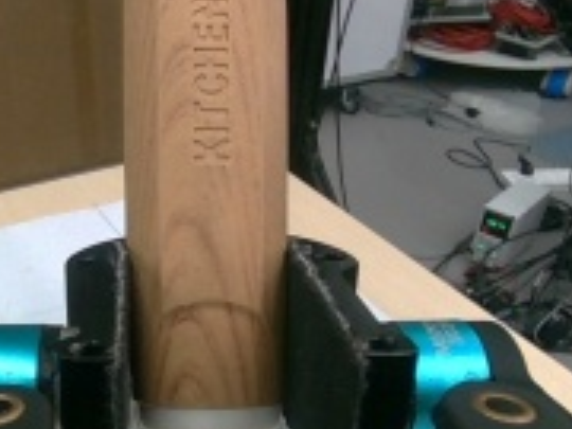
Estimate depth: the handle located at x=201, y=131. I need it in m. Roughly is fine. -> 0.10
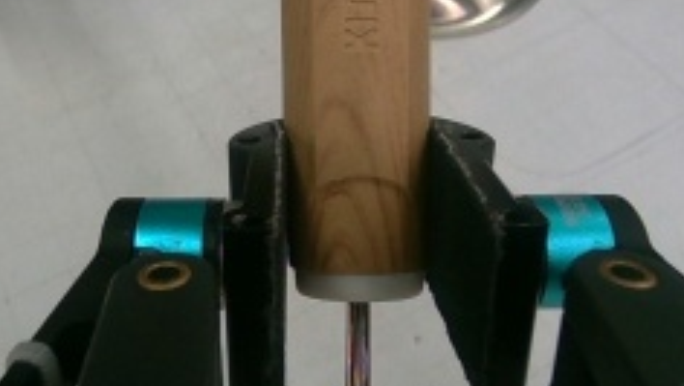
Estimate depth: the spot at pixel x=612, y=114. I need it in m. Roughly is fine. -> 0.29
